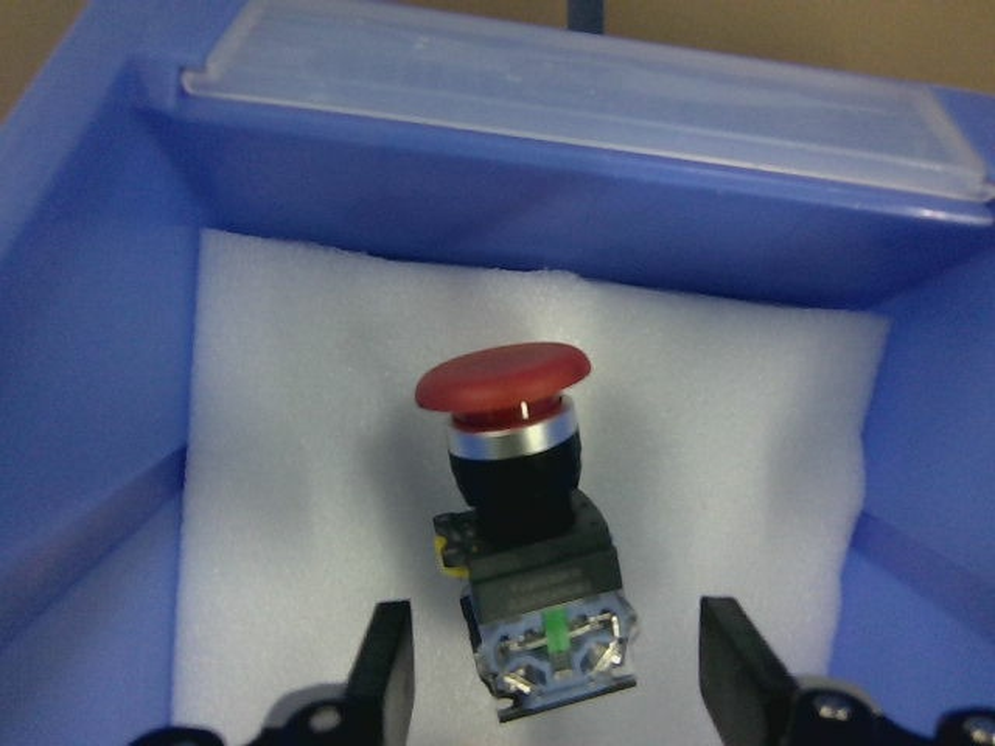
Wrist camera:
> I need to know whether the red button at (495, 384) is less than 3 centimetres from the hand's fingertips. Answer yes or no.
No
